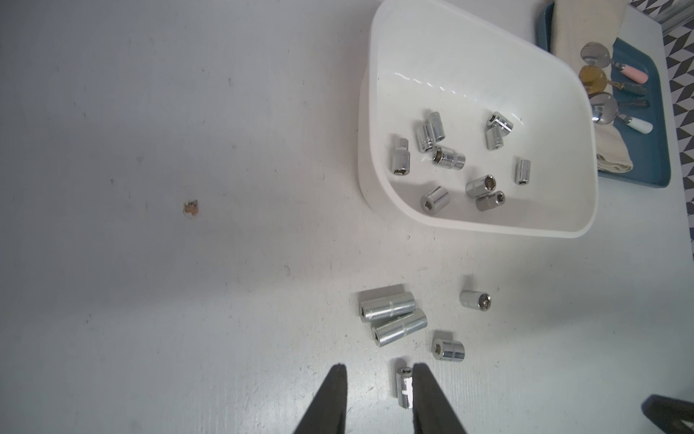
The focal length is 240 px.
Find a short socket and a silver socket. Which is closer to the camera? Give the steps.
Short socket: at (483, 186), depth ≈ 25.6 cm
Silver socket: at (410, 323), depth ≈ 21.2 cm
Comparison: 21.2 < 25.6
Closer: silver socket
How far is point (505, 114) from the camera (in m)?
0.302
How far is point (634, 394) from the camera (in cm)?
33.4
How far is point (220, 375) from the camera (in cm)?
17.2
